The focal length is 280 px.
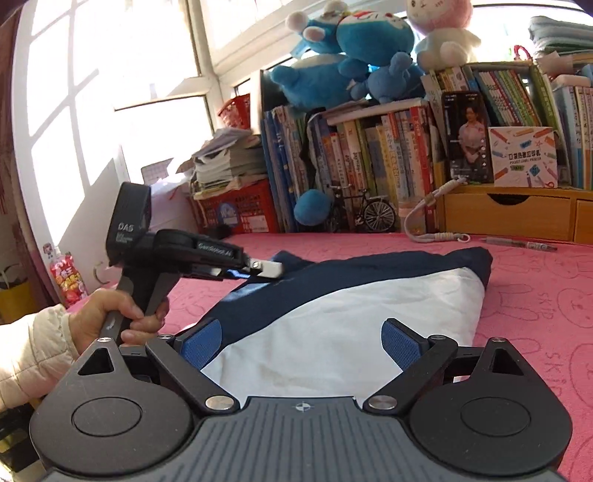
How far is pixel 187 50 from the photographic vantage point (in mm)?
773

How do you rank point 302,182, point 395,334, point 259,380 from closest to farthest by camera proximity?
point 395,334 → point 259,380 → point 302,182

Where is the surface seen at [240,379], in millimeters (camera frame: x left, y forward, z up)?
(45, 181, -88)

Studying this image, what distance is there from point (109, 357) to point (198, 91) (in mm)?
1050

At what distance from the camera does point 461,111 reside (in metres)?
0.374

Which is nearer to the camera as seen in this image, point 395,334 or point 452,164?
point 395,334

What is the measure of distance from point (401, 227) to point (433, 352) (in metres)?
0.468

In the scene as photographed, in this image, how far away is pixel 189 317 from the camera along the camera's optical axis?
1.232ft

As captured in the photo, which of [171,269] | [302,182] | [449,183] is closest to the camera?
[171,269]

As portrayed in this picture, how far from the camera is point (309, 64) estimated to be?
47.3cm

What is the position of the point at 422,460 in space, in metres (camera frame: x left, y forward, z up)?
(-0.021, 0.036, -0.036)

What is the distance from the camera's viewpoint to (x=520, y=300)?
9.37 inches

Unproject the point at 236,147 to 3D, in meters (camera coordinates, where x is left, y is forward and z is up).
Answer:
(0.160, 0.615, 0.260)

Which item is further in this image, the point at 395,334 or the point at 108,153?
the point at 108,153

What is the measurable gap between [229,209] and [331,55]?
0.477 metres

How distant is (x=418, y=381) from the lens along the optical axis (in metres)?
0.063

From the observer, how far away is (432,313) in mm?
201

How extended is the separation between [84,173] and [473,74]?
93.8 cm

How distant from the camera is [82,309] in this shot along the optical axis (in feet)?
0.700

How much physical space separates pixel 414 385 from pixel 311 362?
0.129m

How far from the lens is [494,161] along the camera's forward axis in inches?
13.18

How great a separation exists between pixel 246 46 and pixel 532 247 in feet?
3.089

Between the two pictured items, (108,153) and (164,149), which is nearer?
(108,153)
